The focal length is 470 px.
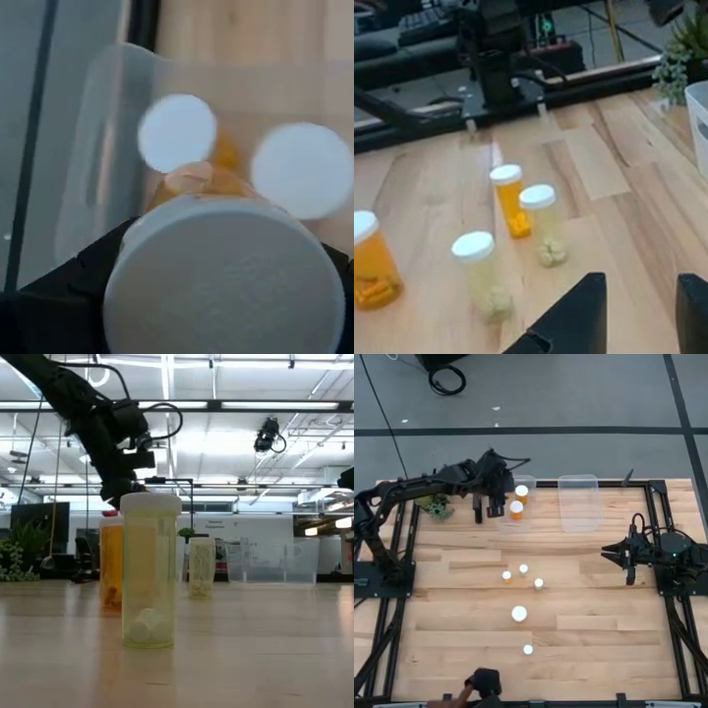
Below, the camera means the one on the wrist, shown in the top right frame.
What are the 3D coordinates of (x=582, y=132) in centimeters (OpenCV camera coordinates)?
(7.0, -5.8, 61.0)

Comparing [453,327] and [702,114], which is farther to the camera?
[702,114]

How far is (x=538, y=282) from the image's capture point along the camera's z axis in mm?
351

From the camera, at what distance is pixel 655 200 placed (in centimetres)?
41.5

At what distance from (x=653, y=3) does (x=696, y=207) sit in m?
0.17

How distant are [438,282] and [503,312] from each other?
81mm

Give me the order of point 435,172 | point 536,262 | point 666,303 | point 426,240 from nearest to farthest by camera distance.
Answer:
point 666,303 → point 536,262 → point 426,240 → point 435,172

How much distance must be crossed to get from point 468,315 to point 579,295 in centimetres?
26.7

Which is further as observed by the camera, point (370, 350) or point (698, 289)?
point (370, 350)

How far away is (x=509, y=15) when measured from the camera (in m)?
0.67

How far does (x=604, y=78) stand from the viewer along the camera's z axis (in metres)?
0.74

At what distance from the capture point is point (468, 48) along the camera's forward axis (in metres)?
0.69

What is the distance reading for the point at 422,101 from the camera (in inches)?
33.55

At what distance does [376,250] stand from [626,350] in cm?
20.0

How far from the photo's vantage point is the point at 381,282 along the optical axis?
37.0 centimetres

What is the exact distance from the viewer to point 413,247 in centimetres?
44.6

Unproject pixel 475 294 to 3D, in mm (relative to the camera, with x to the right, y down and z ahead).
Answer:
(-36, 79, 316)

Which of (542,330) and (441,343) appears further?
(441,343)

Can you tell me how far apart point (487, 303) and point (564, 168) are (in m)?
0.24

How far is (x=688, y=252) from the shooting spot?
33.0 centimetres

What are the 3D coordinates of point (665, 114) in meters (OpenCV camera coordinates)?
(0.177, -0.082, 0.598)

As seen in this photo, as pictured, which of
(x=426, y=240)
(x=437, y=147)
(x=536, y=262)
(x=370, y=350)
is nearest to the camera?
(x=370, y=350)

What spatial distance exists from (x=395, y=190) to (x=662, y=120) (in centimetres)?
33.8
